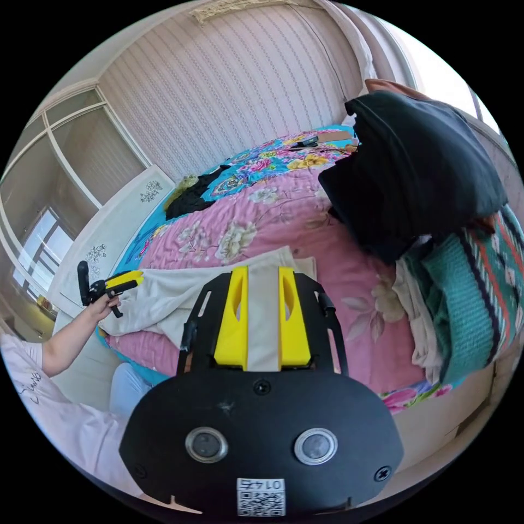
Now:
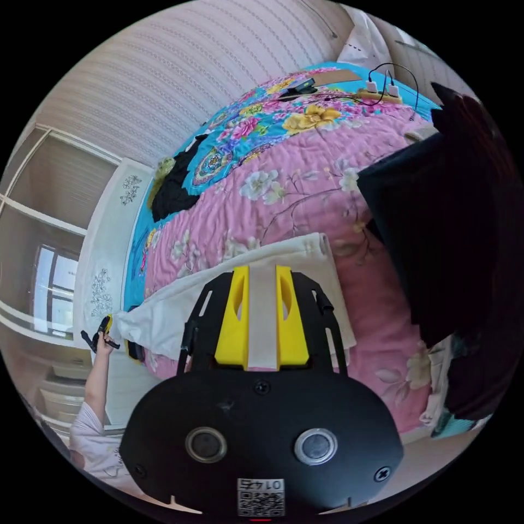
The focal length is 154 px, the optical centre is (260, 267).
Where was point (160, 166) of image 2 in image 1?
[184, 179]
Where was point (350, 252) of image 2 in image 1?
[316, 226]
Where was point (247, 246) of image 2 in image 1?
[245, 228]
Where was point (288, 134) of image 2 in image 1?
[289, 170]
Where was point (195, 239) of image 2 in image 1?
[204, 226]
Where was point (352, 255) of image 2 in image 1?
[318, 227]
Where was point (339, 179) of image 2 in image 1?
[314, 192]
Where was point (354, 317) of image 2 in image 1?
[318, 258]
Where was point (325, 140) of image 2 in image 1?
[312, 173]
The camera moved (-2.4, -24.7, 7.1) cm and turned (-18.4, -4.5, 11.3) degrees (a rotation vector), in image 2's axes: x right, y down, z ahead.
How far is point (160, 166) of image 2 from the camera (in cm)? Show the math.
Match in image 1: (184, 179)
Lens distortion: too large to triangulate
Estimated depth ≈ 94.1 cm
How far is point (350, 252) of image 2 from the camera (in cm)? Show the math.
Match in image 1: (316, 226)
Lens distortion: too large to triangulate
Estimated depth ≈ 26.8 cm
